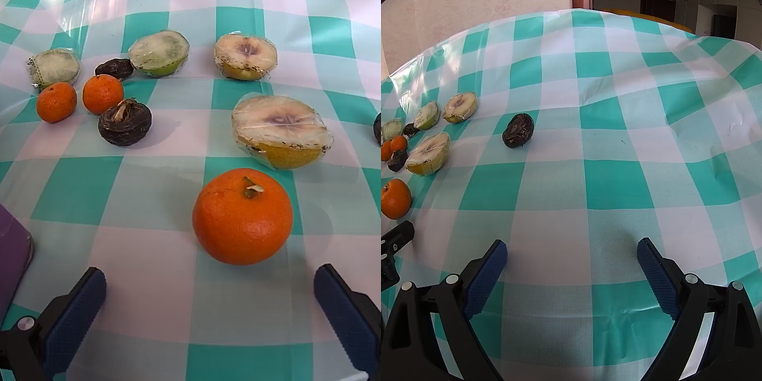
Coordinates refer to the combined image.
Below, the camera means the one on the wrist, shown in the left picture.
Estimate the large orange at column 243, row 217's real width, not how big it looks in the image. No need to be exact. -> 4 centimeters
